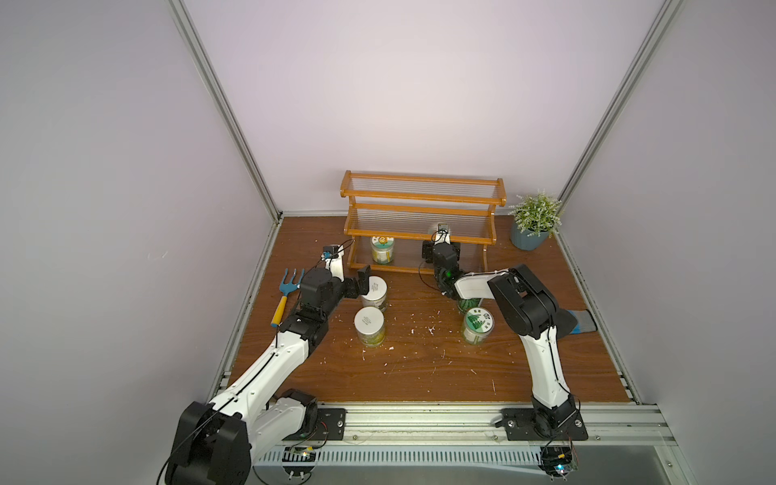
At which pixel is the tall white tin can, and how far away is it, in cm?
(369, 321), 82.6 cm
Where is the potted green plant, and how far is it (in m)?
(527, 231), 1.011 m
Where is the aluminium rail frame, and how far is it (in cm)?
(409, 433), 74.2 cm
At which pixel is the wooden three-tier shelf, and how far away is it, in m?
(456, 205), 1.279 m
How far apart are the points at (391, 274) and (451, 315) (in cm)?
25.0
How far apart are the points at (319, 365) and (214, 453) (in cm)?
46.4
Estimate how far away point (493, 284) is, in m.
0.600
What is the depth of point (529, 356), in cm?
63.1
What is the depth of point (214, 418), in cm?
42.9
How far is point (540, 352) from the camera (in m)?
0.597
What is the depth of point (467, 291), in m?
0.747
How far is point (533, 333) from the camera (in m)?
0.575
